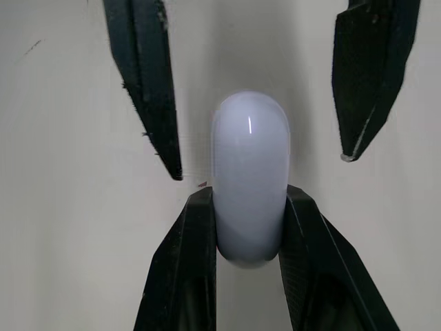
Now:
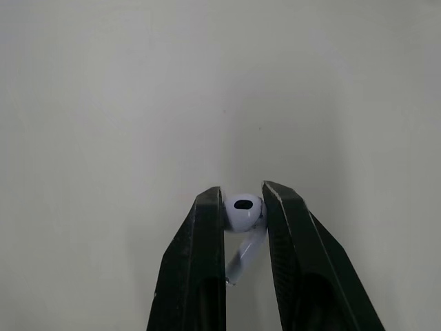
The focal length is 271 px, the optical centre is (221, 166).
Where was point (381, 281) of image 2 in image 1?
out of view
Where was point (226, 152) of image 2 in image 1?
out of view
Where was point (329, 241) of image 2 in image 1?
on the gripper
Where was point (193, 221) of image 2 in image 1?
on the gripper
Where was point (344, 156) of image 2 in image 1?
out of view
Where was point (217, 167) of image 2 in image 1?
out of view
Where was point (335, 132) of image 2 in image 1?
out of view
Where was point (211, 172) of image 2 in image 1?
out of view
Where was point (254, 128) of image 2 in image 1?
out of view
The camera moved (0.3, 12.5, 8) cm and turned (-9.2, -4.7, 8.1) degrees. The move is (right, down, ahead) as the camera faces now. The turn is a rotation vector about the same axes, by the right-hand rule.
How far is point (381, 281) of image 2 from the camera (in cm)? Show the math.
In image 1: out of view, so can't triangulate
Depth by eye ≈ 11.1 cm
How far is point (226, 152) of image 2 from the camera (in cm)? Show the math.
In image 1: out of view, so can't triangulate
Depth by eye ≈ 11.0 cm
